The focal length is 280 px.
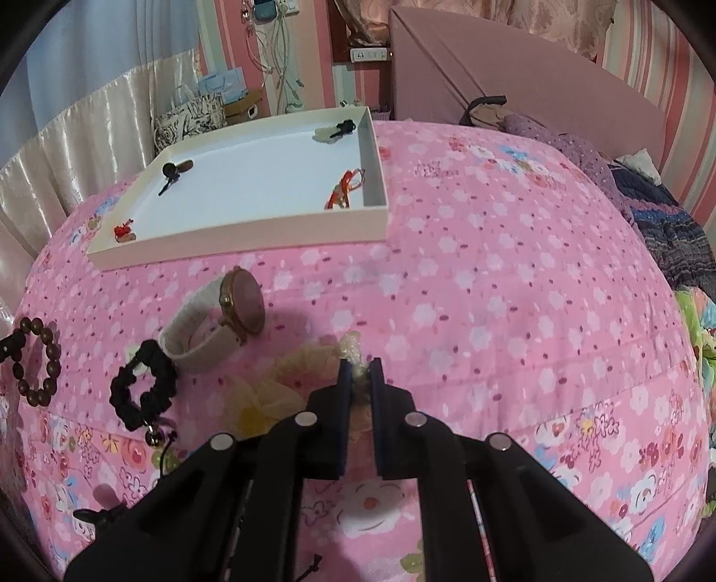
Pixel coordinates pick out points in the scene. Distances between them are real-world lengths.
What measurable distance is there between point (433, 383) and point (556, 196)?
0.26 m

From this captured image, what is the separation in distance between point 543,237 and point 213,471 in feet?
0.89

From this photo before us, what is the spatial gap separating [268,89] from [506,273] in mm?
1220

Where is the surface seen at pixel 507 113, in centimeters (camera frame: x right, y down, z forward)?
(60.6, -73.6, 82.2)

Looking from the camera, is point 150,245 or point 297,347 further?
point 150,245

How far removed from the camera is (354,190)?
25.3 cm

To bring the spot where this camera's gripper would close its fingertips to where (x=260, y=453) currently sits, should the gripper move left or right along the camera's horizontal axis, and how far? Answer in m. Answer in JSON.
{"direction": "left", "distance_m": 0.028}

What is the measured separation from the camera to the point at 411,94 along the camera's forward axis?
2.767 ft

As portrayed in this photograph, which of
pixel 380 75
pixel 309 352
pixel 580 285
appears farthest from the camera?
pixel 380 75

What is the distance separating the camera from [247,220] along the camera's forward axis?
188 mm

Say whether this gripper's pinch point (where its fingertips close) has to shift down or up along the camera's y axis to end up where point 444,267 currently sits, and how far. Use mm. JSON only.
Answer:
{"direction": "up", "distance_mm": 56}

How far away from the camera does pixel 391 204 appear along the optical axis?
9.23 inches

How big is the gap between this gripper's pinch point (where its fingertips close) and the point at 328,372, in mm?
24

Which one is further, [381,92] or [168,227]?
[381,92]

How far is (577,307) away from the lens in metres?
0.16

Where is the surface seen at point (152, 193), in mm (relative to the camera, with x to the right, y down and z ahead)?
(-302, -148, 300)

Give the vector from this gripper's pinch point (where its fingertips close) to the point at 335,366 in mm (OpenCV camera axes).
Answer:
(-13, 2, 14)

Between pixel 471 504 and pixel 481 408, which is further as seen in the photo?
pixel 481 408

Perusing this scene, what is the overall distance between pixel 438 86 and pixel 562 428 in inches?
45.02

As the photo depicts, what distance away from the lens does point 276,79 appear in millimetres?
858

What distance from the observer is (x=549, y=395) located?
0.437ft

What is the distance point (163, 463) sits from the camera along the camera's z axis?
0.12m

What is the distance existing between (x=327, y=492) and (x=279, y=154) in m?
0.35

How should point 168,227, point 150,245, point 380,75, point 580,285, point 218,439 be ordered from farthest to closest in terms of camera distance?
point 380,75 → point 168,227 → point 150,245 → point 580,285 → point 218,439

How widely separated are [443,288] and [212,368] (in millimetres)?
164

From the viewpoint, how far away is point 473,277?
0.18 metres

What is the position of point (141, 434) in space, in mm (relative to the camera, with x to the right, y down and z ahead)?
(-149, 96, 127)
